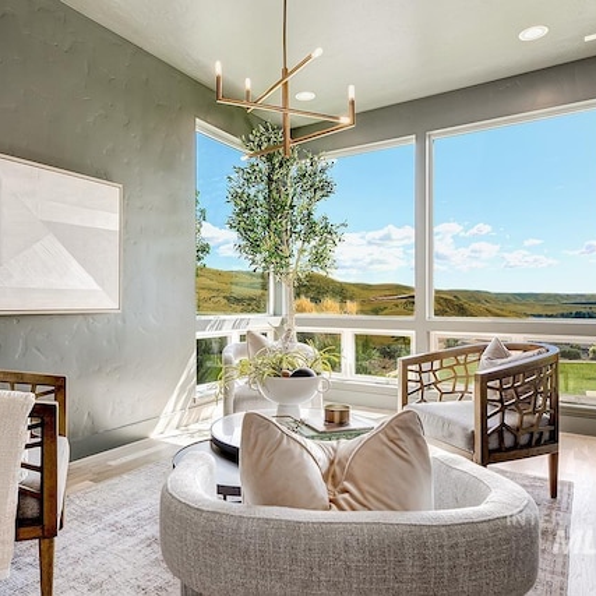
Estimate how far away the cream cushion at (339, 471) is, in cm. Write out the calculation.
Opposite edges: (239, 460), (431, 460)
True span ~ 39.2 cm
Span in the image = 431 - 239 = 192 px
Focal length ~ 530 px
Distance = focal length * true span / span in the image = 530 * 39.2 / 192 = 108.2 cm
